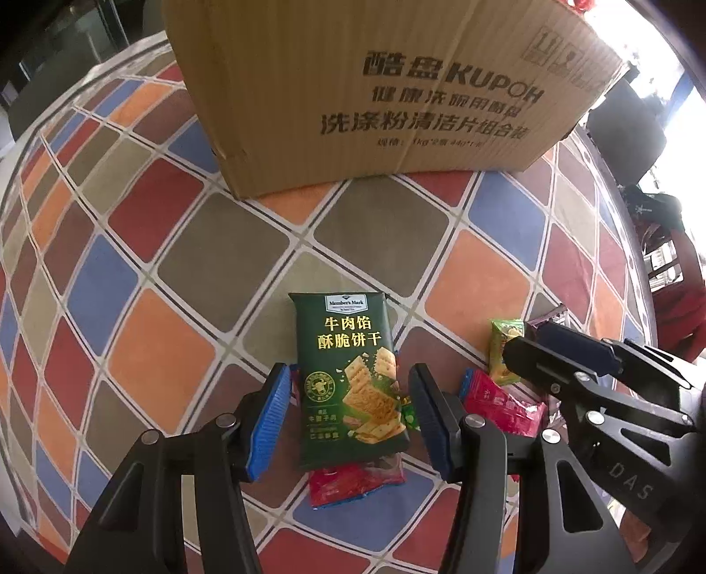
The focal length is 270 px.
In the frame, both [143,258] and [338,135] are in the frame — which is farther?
[143,258]

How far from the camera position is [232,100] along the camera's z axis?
73 millimetres

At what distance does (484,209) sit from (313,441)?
0.181 metres

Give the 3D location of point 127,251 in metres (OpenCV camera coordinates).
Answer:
(-0.152, -0.034, 0.138)

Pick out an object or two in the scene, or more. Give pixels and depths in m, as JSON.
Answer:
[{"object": "diamond-patterned cloth", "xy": [185, 261], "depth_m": 0.142}]

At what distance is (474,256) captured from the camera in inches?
6.37

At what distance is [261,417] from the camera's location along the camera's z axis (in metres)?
0.080

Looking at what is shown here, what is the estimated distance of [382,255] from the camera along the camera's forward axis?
155 mm

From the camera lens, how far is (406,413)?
0.121 metres

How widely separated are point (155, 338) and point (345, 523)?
6.27 inches

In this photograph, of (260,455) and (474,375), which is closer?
(260,455)

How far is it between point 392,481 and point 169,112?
0.330 meters

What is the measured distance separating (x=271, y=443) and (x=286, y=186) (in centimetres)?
13.3

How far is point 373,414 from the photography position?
0.114 metres

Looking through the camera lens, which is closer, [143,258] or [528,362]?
[528,362]

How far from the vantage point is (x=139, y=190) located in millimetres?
146

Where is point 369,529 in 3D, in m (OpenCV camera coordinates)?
(0.013, 0.141, 0.123)

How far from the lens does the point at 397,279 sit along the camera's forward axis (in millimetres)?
153
